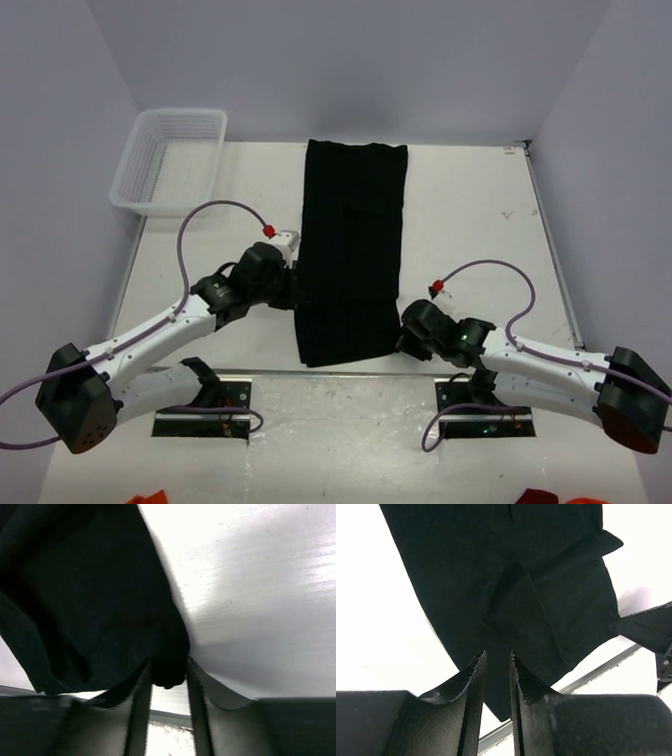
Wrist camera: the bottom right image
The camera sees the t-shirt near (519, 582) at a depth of 0.245 m.
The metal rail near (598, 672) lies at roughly 0.330 m from the camera.
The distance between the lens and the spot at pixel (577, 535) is 0.265 m.
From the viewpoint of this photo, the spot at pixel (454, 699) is 0.069 m away.
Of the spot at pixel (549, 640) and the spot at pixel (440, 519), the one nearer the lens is the spot at pixel (440, 519).
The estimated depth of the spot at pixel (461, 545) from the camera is 0.213 m.
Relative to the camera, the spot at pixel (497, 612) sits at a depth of 0.242 m.
